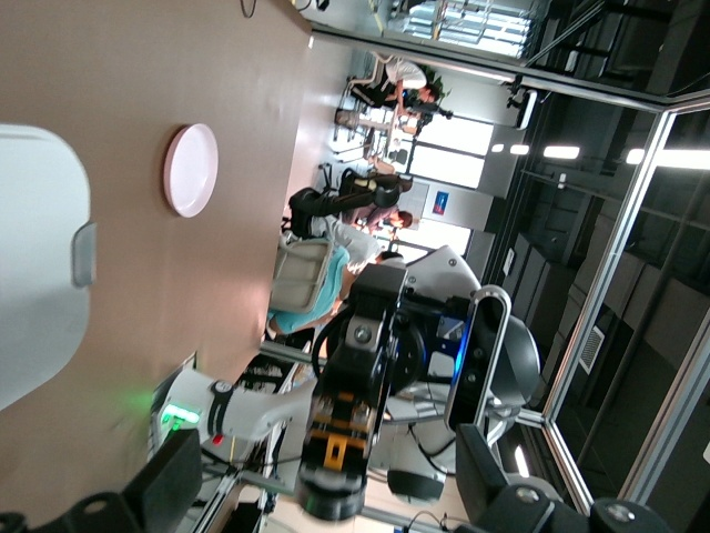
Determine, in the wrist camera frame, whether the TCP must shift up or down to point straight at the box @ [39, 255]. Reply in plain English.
It has to go up to point at the box @ [39, 255].
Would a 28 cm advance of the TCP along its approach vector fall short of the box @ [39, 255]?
No
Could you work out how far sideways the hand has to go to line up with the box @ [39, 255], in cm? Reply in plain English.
26.1 cm left.
